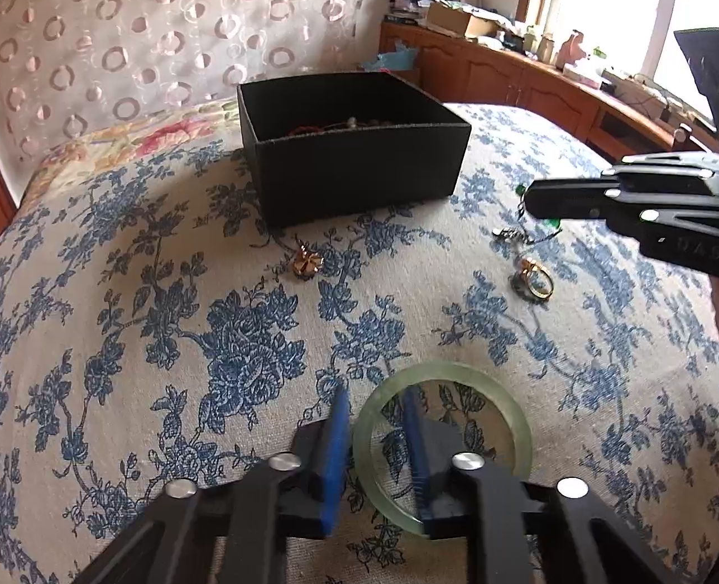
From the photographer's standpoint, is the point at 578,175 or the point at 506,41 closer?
the point at 578,175

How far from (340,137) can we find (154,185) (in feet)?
0.540

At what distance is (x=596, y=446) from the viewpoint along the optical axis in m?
0.118

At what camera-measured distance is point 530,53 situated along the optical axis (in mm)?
1269

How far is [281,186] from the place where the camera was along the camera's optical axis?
0.171 meters

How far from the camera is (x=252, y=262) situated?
6.96 inches

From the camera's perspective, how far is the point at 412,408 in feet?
0.330

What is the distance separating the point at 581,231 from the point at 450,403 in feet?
0.597

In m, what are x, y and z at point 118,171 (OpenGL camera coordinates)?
(-0.219, 0.112, -0.242)

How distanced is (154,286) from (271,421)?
10.2 centimetres

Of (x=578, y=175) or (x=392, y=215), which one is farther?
(x=578, y=175)

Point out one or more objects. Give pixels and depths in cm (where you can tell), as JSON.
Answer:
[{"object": "black box", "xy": [354, 153], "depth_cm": 17.2}, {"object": "gold ring", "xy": [536, 279]}, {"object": "pale green bangle", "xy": [441, 447]}, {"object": "blue-flowered bedspread", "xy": [153, 294], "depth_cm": 15.9}, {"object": "small gold-coloured trinket", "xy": [308, 262], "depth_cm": 17.3}]

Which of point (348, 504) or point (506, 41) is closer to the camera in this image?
point (348, 504)

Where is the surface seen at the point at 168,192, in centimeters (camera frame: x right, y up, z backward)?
(-14.2, 7.5, -22.0)

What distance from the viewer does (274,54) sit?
1.619 metres

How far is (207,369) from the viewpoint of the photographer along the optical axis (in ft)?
0.444

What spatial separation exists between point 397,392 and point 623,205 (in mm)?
128

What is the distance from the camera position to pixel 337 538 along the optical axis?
0.096 metres
